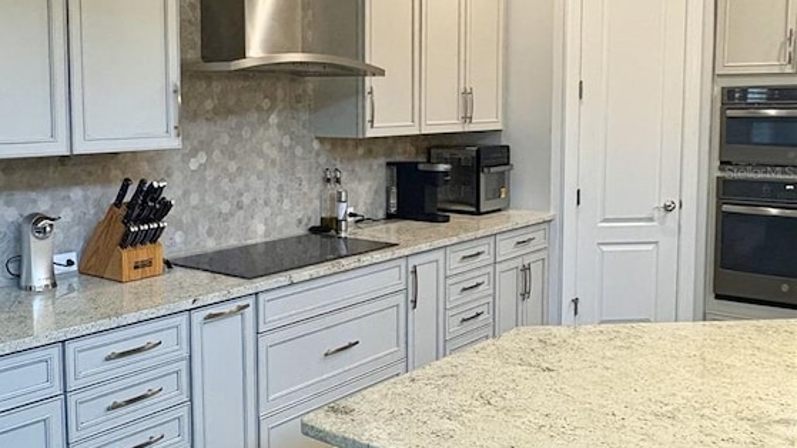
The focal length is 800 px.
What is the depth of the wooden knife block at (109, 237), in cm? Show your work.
Opposite edges: (79, 261), (164, 261)
Physical span ≈ 29.8 cm
Span in the image = 164 − 79 = 85 px
Distance = focal length × physical span ÷ span in the image = 800 × 29.8 ÷ 85 = 280.5 cm
